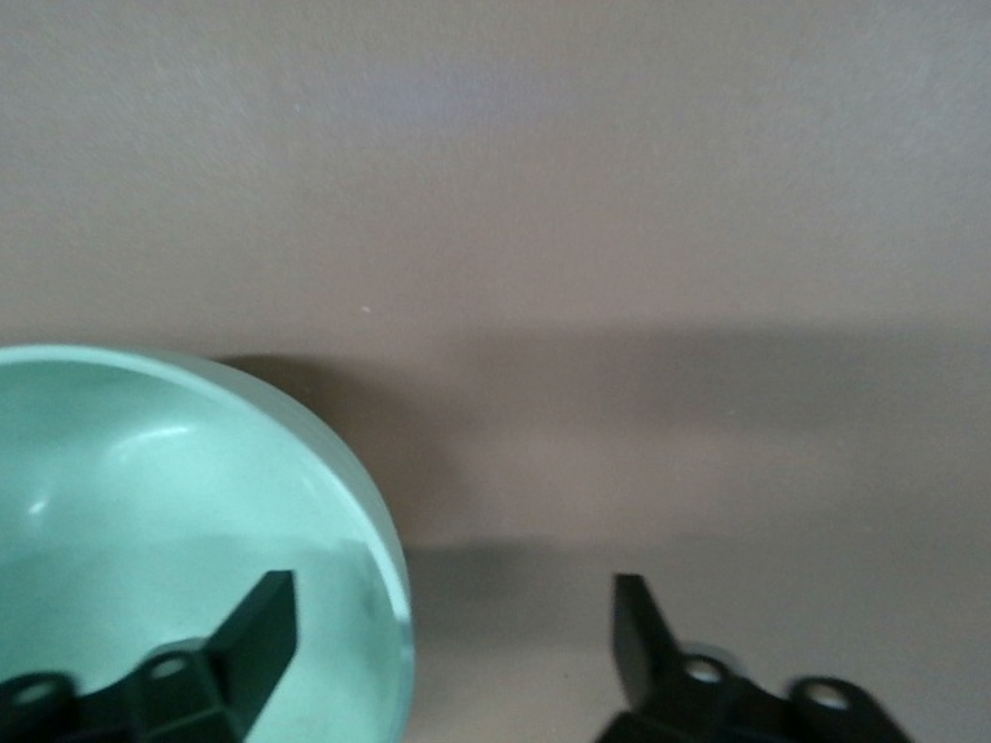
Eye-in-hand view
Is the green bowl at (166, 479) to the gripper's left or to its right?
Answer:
Left.
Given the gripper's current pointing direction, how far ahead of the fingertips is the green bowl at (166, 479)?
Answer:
0.7 in.
